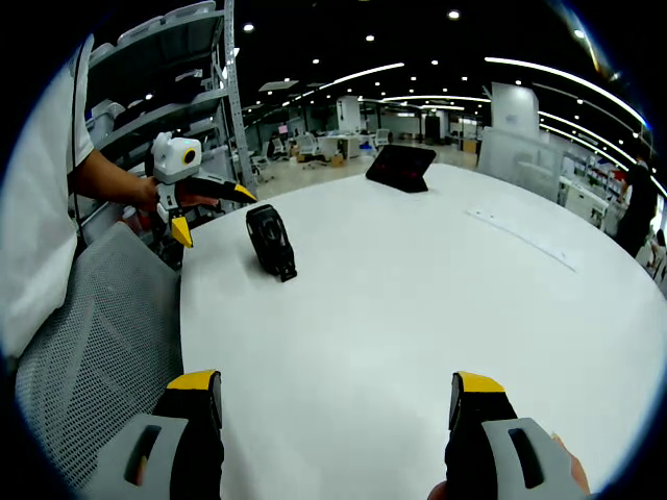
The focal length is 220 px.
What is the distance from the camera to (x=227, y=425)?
134mm

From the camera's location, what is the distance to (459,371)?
159mm

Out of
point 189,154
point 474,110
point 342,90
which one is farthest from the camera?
point 342,90

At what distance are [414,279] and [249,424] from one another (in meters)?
0.240

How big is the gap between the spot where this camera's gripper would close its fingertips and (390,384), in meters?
0.067

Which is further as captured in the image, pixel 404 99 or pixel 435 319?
pixel 404 99

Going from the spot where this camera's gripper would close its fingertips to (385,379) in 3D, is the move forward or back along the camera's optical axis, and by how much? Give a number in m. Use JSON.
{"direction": "forward", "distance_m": 0.041}

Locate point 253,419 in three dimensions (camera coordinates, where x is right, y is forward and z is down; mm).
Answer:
(-69, 142, 129)

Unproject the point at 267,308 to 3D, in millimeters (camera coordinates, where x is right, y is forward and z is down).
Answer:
(-81, 247, 52)

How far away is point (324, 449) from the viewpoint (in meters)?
0.121

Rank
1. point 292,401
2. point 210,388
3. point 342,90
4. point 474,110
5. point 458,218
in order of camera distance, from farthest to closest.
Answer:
point 342,90 > point 474,110 > point 458,218 > point 292,401 > point 210,388

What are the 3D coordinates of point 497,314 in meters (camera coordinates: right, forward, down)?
(0.185, 0.200, 0.057)

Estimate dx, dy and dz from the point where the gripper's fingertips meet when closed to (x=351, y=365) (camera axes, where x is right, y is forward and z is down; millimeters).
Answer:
(10, 56, 27)

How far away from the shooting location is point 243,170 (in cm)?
98.9

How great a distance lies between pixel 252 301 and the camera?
25.9 centimetres

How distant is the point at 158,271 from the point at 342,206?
39.6 centimetres

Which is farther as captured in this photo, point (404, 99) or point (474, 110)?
point (404, 99)

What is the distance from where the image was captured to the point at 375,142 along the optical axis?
4.784m

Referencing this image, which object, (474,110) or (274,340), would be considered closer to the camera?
(274,340)

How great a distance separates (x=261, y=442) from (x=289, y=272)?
0.213 meters

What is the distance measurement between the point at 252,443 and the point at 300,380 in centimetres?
7.3

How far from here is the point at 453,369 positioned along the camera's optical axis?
0.163m

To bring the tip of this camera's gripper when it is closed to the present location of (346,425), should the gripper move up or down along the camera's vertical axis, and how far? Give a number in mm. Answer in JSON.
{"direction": "down", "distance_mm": 62}

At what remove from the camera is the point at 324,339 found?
0.208m

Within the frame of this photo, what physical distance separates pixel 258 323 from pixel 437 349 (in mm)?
188

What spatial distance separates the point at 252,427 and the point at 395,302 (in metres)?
0.192

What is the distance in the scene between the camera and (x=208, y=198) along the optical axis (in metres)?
0.333
